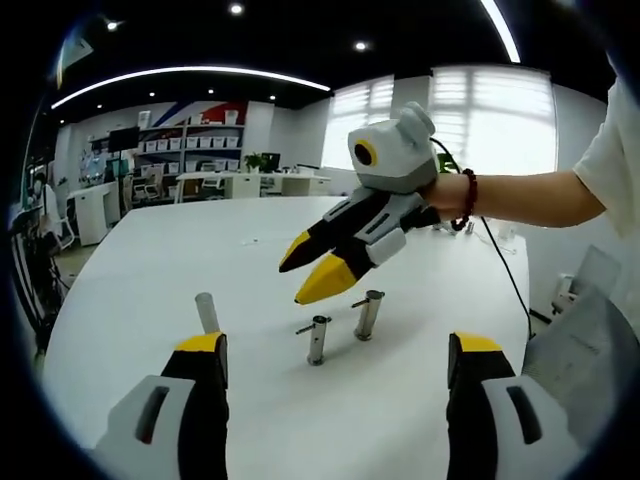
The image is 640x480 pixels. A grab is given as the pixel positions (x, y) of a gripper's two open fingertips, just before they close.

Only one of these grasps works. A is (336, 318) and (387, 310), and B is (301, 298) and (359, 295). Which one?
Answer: A

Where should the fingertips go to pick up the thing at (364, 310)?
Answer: [[337, 322], [386, 308]]

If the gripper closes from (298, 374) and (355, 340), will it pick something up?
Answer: No

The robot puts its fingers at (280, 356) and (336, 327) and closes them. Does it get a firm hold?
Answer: Yes

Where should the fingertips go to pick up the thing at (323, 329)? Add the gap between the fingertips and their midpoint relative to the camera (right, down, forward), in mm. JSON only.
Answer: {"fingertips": [[304, 324], [325, 362]], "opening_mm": 55, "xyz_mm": [-20, 97, 193]}

